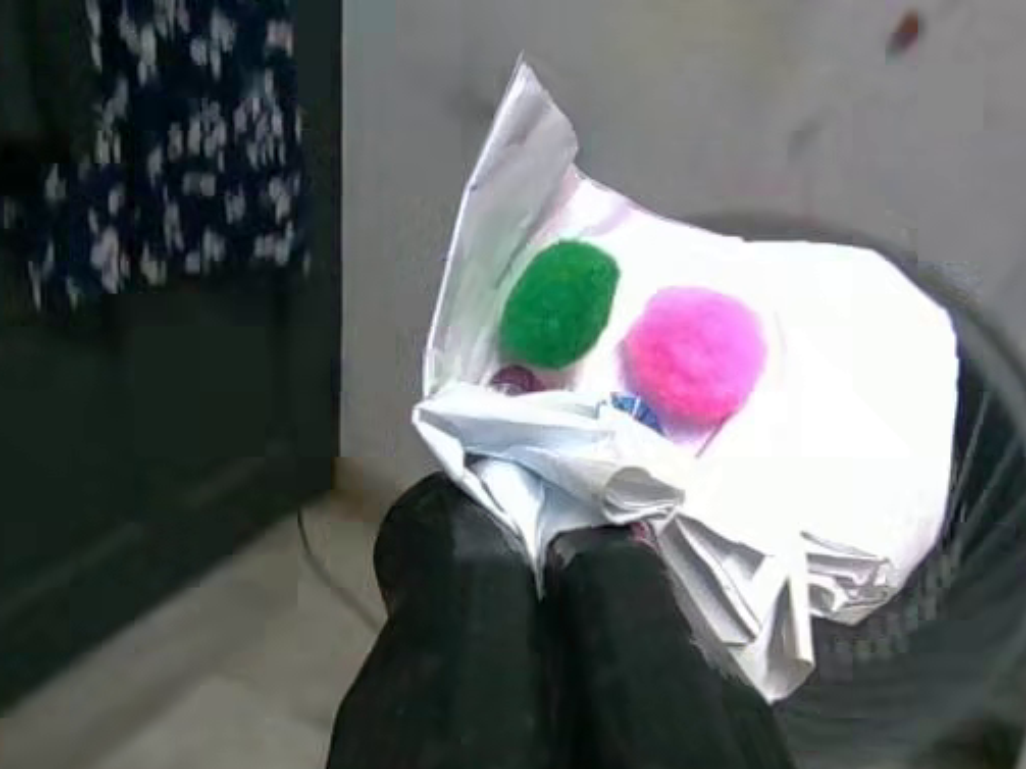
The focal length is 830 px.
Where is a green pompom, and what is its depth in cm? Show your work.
Location: (557, 306)
Edge pixels: (530, 364), (590, 246)
Size in the image = √((590 − 530)² + (364 − 246)²) = 132 px
True size ≈ 1.9 cm
Distance = focal length × true size ÷ size in the image = 830 × 1.9 ÷ 132 = 11.9 cm
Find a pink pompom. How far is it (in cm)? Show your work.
Location: (694, 347)
Edge pixels: (638, 318), (748, 391)
Size in the image = √((748 − 638)² + (391 − 318)²) = 132 px
True size ≈ 1.9 cm
Distance = focal length × true size ÷ size in the image = 830 × 1.9 ÷ 132 = 11.9 cm
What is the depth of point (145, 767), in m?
0.994
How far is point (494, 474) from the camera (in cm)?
9.2
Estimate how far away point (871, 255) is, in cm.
14.0
